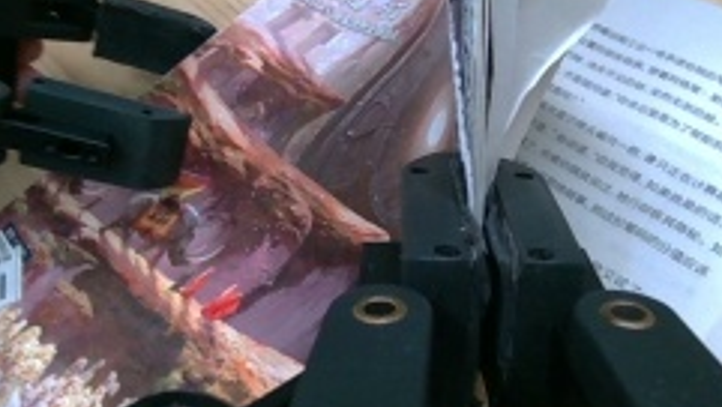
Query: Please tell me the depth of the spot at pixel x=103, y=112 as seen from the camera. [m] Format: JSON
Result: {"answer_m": 0.168}
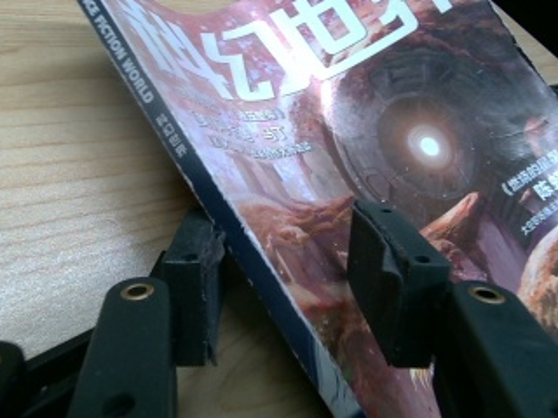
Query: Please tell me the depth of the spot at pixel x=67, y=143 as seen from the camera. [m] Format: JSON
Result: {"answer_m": 0.111}
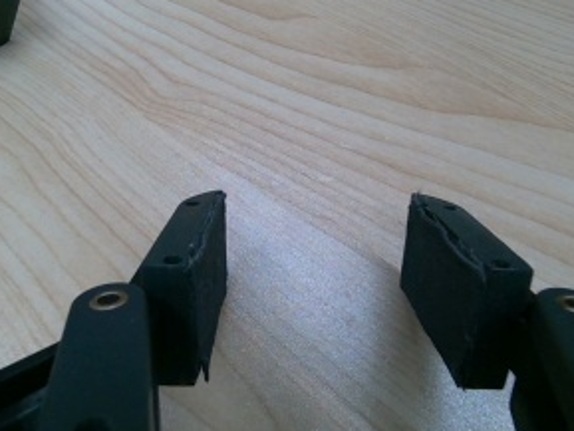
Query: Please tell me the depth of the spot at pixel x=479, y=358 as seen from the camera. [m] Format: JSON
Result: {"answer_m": 0.071}
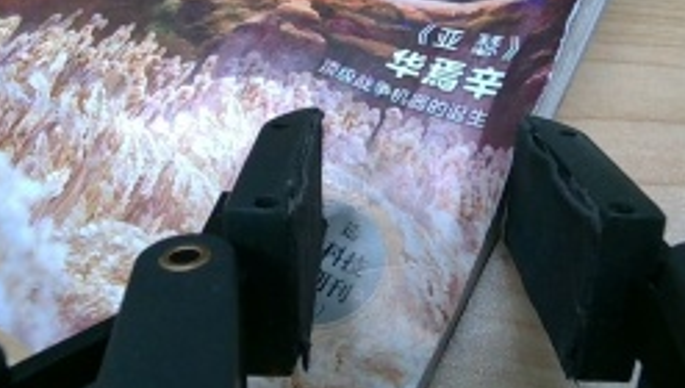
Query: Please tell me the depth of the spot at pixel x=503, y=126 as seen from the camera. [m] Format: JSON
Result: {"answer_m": 0.098}
